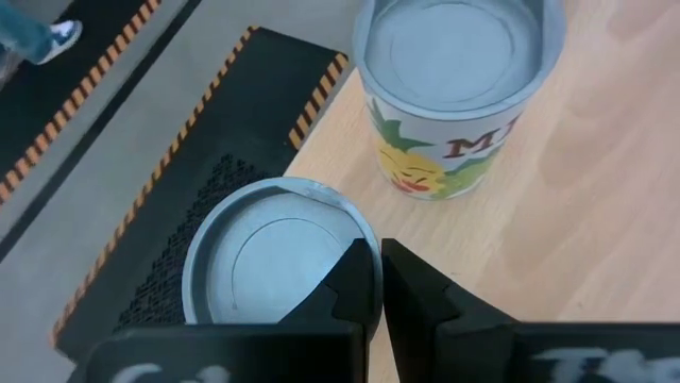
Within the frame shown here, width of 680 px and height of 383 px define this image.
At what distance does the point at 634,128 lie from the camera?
0.159 m

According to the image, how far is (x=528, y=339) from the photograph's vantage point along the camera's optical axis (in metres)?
0.035

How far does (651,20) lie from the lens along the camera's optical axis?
0.171m

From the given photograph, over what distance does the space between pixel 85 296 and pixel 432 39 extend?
136.1cm

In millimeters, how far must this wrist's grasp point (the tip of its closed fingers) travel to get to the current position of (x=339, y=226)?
15

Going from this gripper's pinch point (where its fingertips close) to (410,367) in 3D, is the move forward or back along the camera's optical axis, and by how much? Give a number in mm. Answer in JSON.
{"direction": "back", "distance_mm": 36}

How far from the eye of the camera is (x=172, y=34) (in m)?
1.443

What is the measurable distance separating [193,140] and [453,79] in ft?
4.032

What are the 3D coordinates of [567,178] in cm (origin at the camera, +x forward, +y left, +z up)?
(15.8, -10.4, 0.8)

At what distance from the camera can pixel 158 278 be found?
3.404 ft

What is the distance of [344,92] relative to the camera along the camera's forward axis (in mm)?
191

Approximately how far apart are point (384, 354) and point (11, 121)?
2004 mm

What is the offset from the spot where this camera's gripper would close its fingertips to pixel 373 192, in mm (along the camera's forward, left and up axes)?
(63, -5, 20)

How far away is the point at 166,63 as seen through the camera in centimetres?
140.6

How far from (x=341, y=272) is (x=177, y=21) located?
172.5 cm

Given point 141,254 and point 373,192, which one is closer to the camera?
point 373,192

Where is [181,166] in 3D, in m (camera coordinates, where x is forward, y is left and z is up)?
(1.164, 0.551, 0.095)

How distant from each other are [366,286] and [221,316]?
6.3 centimetres

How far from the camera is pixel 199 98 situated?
1328 millimetres

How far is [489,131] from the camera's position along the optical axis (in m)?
0.106

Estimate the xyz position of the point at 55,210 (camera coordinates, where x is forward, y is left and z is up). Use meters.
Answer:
(1.310, 1.108, -0.060)

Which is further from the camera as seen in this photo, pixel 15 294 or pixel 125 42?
pixel 125 42

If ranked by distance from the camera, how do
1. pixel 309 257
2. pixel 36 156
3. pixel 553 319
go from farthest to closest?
1. pixel 36 156
2. pixel 553 319
3. pixel 309 257

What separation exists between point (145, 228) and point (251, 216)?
1.183 m

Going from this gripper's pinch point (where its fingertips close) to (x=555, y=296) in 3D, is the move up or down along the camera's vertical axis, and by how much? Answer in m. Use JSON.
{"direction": "down", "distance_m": 0.024}

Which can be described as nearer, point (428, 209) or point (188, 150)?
point (428, 209)

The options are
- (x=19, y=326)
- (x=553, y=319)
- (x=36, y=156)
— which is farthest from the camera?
(x=36, y=156)
